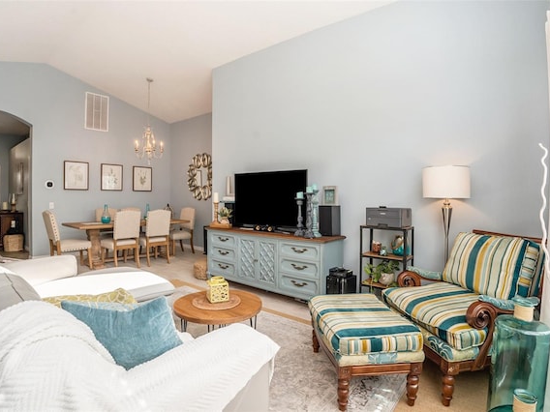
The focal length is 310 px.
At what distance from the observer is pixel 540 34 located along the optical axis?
8.54ft

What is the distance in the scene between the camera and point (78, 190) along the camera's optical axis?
6.08 metres

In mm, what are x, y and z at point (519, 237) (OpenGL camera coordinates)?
(1815, -234, -2370)

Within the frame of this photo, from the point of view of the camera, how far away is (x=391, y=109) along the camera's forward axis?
3.34m

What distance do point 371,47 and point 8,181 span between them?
9378mm

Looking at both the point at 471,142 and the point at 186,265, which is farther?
the point at 186,265

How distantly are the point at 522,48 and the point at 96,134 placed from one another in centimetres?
679

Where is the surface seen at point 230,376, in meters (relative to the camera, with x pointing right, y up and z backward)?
(-0.14, -0.53, -0.96)

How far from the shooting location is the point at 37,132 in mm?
5518

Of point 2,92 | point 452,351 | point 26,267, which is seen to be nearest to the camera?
point 452,351

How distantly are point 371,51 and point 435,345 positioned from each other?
298 centimetres

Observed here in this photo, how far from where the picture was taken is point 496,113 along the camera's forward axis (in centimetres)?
278

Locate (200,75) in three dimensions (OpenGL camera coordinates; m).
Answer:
(-1.27, 2.23, -5.29)

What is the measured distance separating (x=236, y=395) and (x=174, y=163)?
22.9 feet

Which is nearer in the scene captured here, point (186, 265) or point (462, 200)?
point (462, 200)

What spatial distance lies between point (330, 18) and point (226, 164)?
2451 millimetres

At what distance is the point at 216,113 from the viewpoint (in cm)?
505

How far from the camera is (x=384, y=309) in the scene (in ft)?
7.07

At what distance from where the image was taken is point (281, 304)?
11.8 ft

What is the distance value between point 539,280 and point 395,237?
1292 mm

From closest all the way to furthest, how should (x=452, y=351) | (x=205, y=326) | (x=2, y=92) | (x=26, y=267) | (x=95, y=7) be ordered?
(x=452, y=351) → (x=26, y=267) → (x=205, y=326) → (x=95, y=7) → (x=2, y=92)

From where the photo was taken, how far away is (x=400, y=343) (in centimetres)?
182

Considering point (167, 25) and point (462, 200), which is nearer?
point (462, 200)
